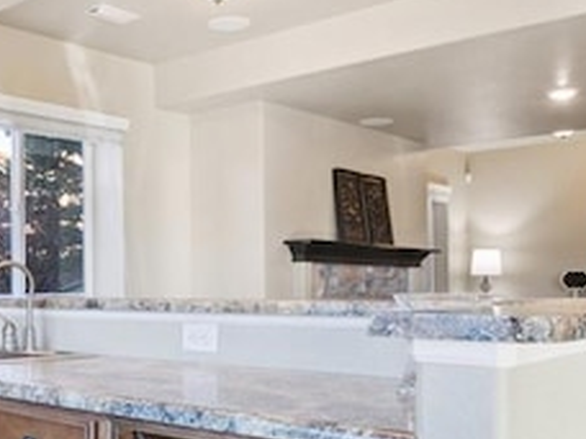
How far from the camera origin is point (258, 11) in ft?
15.7

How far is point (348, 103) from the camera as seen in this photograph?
625 centimetres

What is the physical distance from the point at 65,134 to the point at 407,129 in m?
3.29

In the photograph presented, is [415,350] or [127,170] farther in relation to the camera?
[127,170]

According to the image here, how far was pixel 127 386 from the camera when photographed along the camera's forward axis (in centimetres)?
173

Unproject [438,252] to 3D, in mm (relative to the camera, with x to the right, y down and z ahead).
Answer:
(1337, 355, 8724)

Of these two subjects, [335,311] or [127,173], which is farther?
[127,173]

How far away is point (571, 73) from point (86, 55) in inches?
115

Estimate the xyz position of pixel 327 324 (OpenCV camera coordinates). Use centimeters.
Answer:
(7, 26, 206)

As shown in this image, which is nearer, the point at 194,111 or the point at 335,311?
the point at 335,311

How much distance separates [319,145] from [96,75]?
1990mm

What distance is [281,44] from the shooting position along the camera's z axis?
523 centimetres

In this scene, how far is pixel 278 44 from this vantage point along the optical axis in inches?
206

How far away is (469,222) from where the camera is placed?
33.0ft

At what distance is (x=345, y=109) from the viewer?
6.44m

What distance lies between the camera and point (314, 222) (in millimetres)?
6501

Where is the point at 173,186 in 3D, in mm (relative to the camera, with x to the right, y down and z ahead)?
(-842, -234, 5852)

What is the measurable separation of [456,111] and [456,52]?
6.08ft

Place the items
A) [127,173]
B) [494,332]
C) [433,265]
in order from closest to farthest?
[494,332] < [127,173] < [433,265]

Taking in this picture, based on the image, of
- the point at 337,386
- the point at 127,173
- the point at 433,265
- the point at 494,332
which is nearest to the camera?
the point at 494,332

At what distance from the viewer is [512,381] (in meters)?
1.18

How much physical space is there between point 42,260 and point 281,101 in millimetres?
2022

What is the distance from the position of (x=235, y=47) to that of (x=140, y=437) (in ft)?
13.4
